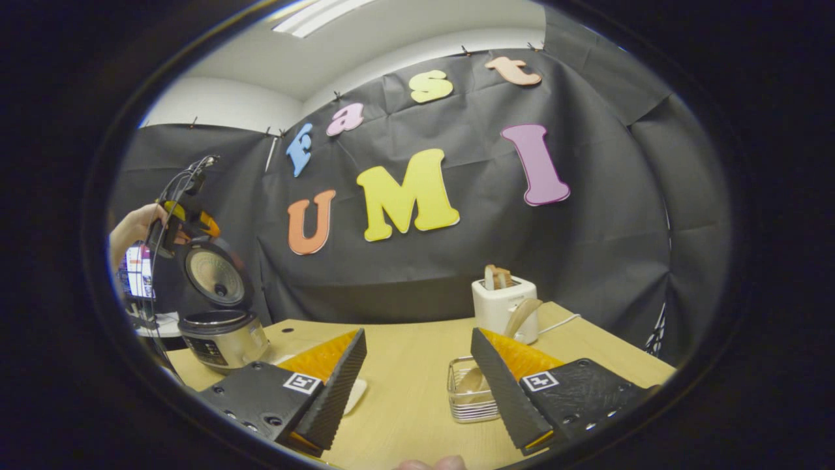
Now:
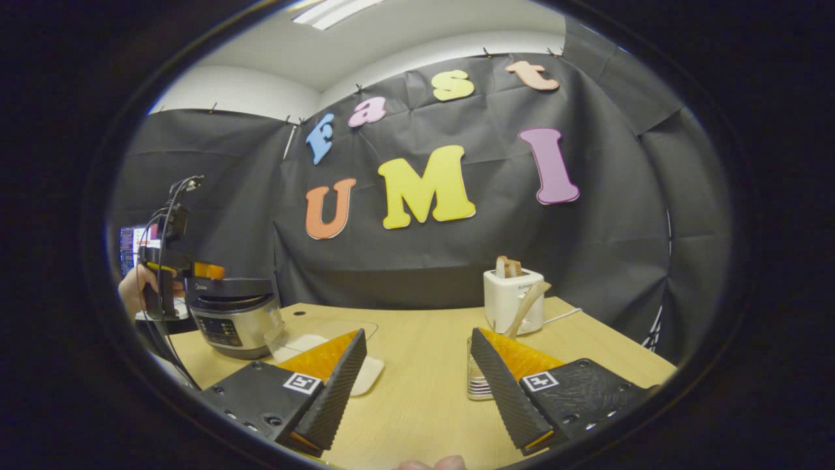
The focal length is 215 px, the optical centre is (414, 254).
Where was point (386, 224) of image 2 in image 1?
[368, 237]
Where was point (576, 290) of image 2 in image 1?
[573, 295]
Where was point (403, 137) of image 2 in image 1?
[381, 143]
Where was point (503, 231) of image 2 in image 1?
[491, 237]
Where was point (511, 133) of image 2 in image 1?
[493, 132]
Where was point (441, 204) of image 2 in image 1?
[423, 212]
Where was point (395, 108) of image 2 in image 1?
[373, 113]
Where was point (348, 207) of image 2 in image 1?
[328, 220]
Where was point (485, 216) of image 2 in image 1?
[470, 222]
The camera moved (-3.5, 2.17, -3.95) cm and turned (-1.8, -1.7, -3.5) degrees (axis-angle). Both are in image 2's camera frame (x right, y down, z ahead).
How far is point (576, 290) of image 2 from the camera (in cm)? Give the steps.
Match in image 1: (573, 295)
Lens distortion: too large to triangulate
Depth ≈ 58.0 cm
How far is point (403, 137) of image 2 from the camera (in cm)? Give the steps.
Match in image 1: (381, 143)
Lens distortion: too large to triangulate
Depth ≈ 79.7 cm
